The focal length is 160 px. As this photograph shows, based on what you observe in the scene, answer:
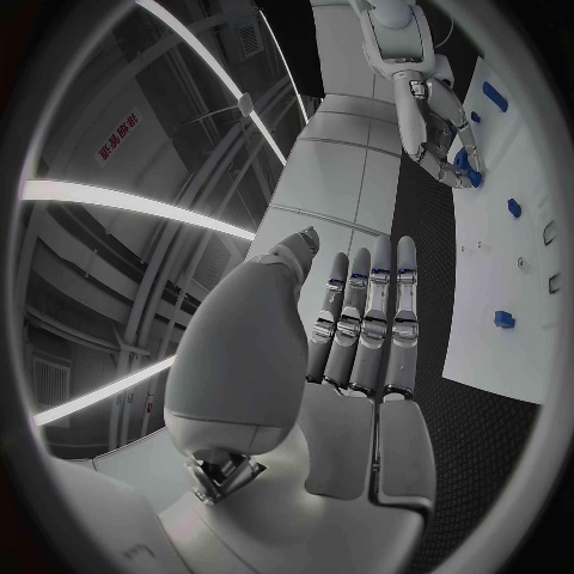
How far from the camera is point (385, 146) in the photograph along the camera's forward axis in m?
1.242

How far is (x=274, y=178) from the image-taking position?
3.394 m

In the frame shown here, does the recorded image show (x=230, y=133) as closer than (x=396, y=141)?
No

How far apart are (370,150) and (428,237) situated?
1.502m

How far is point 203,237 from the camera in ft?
6.473

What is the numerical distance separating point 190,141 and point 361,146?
2261 mm

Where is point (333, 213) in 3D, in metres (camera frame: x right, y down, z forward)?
(0.355, -0.492, 1.255)

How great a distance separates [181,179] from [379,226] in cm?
226.1

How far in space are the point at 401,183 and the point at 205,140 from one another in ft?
8.994

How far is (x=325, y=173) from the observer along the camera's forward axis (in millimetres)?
1353

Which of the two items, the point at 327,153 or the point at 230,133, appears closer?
the point at 327,153

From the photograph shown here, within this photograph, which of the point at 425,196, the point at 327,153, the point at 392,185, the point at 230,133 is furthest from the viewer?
the point at 230,133

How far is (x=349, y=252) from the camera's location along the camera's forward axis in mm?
1141

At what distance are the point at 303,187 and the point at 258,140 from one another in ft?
5.356

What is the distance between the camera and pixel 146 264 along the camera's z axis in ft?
4.777

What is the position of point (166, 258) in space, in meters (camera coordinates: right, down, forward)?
(-1.500, -0.277, 1.606)

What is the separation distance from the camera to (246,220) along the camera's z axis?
10.134 feet

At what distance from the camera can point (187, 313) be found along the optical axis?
213.8cm

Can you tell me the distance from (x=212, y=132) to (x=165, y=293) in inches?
82.10

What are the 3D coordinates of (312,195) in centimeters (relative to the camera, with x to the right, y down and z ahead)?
(20.1, -66.0, 134.8)

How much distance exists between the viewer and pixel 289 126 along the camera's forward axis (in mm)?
2995

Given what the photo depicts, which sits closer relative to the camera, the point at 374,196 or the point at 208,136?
the point at 374,196

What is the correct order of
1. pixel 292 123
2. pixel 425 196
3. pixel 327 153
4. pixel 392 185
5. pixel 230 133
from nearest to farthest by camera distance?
1. pixel 425 196
2. pixel 392 185
3. pixel 327 153
4. pixel 230 133
5. pixel 292 123
